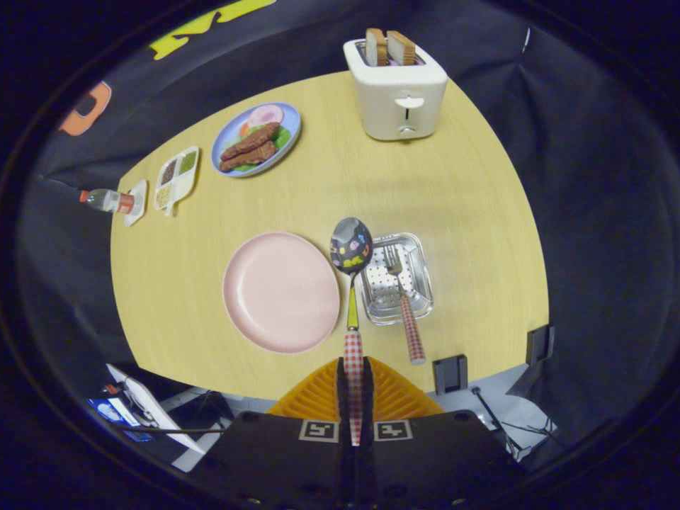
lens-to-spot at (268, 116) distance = 37.0 cm
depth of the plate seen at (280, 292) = 34.6 cm
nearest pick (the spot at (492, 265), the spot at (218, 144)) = the spot at (492, 265)
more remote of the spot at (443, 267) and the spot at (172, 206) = the spot at (172, 206)
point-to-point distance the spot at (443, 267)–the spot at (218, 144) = 50.9 cm
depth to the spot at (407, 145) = 33.9 cm
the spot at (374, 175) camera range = 34.6 cm
